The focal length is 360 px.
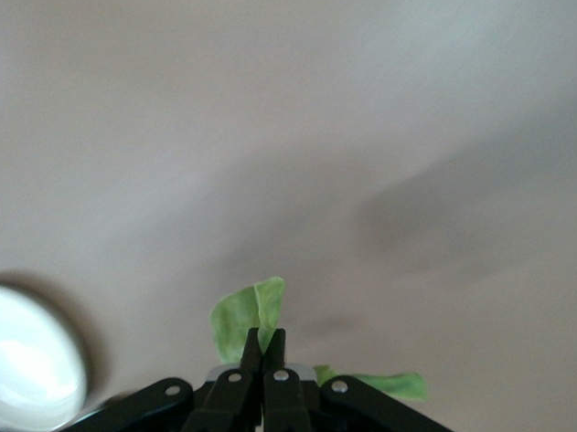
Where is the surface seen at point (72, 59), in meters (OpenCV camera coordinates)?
(-0.187, -0.136, 0.305)

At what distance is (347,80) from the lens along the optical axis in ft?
0.876

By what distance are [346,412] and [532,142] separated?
0.816 feet

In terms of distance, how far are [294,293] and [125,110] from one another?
0.222 m

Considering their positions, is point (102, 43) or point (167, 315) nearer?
point (102, 43)

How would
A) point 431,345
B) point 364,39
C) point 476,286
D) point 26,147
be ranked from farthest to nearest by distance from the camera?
point 26,147
point 431,345
point 476,286
point 364,39

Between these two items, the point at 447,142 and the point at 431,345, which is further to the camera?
the point at 431,345

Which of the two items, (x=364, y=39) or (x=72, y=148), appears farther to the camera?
(x=72, y=148)

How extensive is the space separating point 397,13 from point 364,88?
54 mm

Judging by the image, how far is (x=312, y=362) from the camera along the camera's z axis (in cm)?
34.6

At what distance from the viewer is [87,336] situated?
1.300 feet

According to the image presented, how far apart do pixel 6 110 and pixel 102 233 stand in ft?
0.472

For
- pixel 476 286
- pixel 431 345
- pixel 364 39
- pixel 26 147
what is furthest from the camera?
pixel 26 147

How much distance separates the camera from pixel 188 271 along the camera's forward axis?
0.344 m

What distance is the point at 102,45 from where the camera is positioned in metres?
0.296

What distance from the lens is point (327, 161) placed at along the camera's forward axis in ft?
0.943

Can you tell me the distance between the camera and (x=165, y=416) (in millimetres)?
101

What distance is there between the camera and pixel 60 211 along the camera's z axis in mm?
354

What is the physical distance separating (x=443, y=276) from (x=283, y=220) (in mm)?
144

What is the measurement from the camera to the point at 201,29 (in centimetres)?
27.7

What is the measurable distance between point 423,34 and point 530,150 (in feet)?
0.377

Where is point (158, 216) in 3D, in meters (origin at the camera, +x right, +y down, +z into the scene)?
(-0.122, 0.000, 0.333)

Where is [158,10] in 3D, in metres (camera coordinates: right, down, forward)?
(-0.103, -0.163, 0.279)
